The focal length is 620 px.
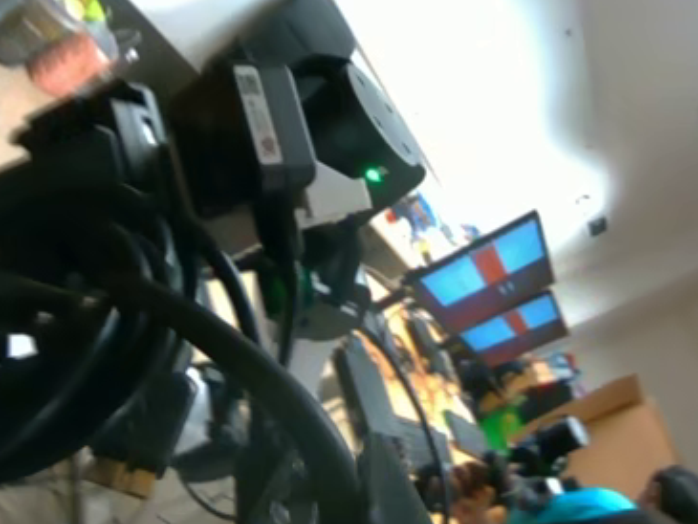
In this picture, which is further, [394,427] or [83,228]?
[394,427]

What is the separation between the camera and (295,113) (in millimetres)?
195

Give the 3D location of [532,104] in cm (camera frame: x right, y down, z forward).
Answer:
(101.2, -87.1, 338.5)

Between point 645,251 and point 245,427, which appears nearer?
point 245,427

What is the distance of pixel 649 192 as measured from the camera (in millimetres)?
4278

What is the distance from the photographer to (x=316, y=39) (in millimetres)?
2645

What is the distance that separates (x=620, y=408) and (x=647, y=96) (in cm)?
191.5

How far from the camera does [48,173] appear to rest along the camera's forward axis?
7.49 inches

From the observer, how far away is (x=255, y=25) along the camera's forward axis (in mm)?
2679

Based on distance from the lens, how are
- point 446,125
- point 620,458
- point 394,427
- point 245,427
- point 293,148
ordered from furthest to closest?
point 620,458 → point 446,125 → point 394,427 → point 245,427 → point 293,148

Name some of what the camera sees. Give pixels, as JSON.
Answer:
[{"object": "cables", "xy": [247, 362]}]

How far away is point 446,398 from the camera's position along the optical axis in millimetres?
2061

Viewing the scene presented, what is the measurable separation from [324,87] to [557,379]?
17.782 ft

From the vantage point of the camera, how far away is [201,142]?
0.670ft

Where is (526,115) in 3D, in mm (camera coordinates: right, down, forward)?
(997, -821, 3446)

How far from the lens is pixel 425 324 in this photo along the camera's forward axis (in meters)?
2.22

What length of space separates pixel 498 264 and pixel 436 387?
568 mm

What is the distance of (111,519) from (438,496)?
3.246 ft
